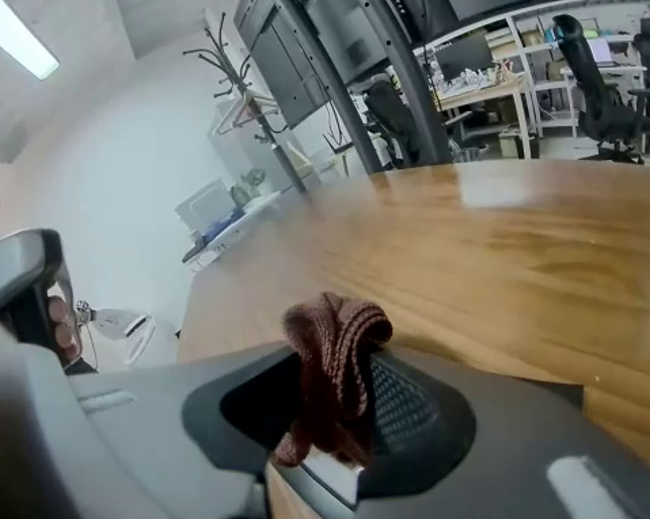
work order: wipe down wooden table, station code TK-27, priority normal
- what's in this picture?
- a gripper is holding a bunched-up brown cloth near a wooden table, with office chairs, desks and monitors in the background.
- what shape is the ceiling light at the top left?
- a long rectangle
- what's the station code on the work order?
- the station code is TK-27.
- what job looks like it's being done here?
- handling a cloth, maybe wiping the table
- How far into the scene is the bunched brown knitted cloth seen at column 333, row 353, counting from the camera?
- 9.2 centimeters
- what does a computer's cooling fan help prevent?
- overheating
